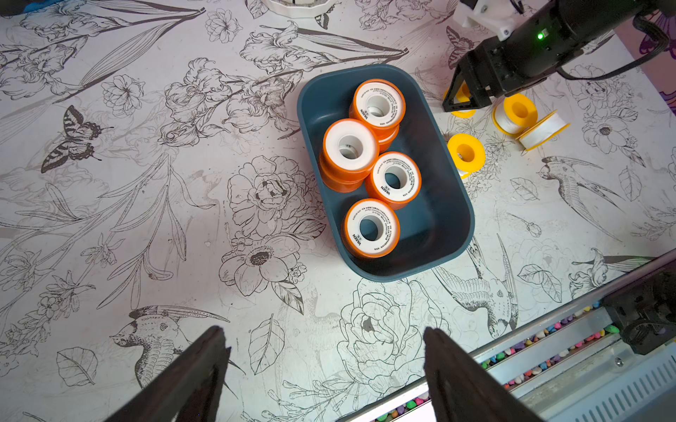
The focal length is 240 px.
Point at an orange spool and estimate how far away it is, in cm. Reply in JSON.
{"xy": [379, 104], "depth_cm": 32.6}
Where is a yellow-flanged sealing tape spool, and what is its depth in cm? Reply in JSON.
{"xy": [465, 148], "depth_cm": 34.7}
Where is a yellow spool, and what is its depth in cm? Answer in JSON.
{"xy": [461, 93], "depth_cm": 34.7}
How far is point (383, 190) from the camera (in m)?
0.31
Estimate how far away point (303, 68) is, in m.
0.38
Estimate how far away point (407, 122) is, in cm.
33.9
